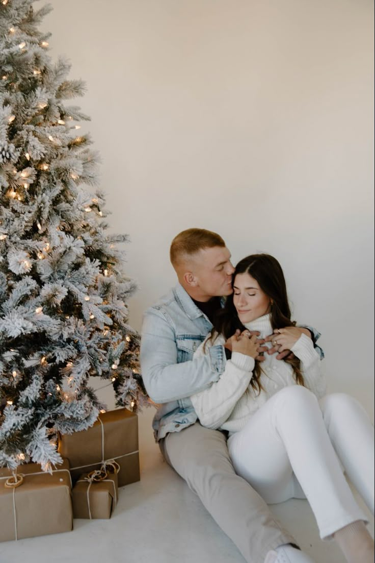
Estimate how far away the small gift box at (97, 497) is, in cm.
161.2
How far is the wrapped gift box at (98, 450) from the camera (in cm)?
176.7
